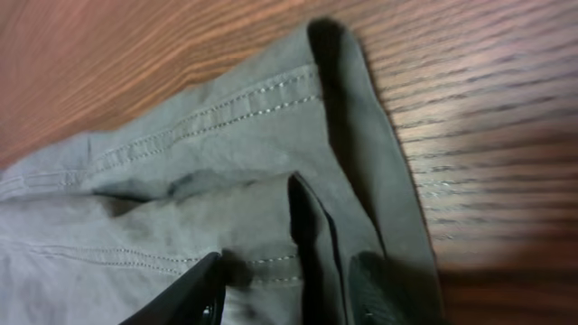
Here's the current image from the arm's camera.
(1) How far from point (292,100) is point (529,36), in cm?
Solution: I get 6.6 centimeters.
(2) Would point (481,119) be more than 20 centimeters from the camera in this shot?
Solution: No.
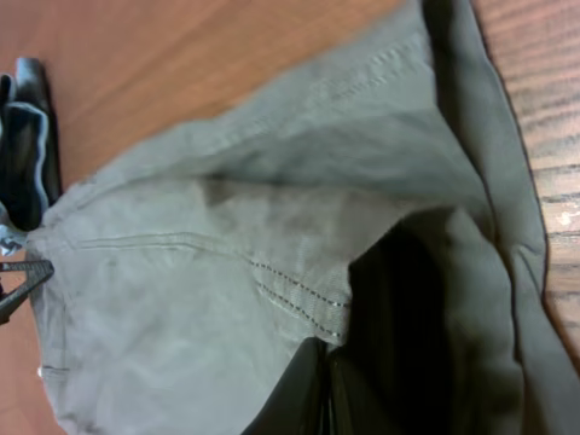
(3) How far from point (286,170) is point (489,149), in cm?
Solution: I get 9.5 centimeters.
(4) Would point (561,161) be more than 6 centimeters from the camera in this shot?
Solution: Yes.
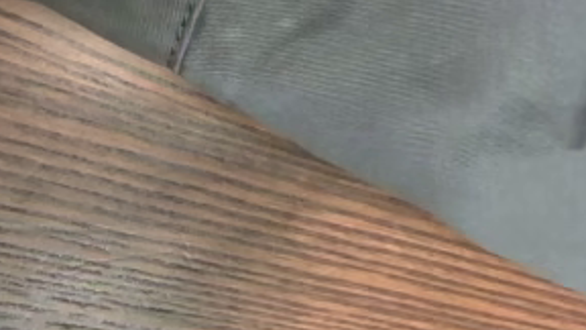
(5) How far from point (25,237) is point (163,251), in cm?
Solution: I get 3.0 centimeters.
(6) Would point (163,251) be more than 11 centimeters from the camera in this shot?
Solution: Yes.
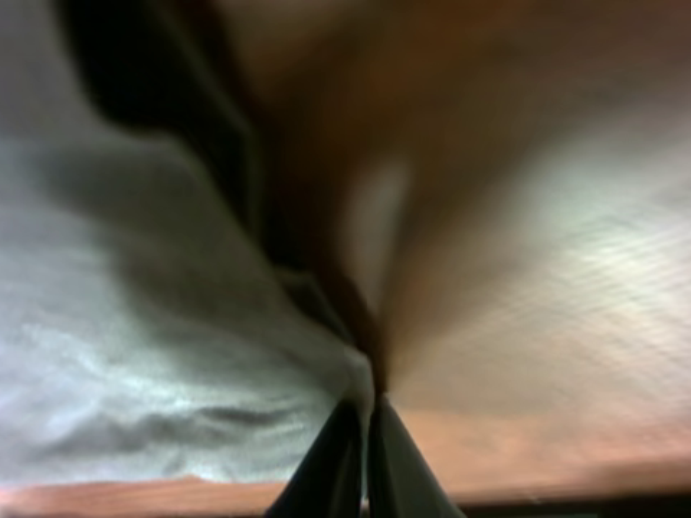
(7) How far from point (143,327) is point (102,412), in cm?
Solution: I get 5.5 centimeters.
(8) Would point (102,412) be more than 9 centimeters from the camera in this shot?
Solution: Yes.
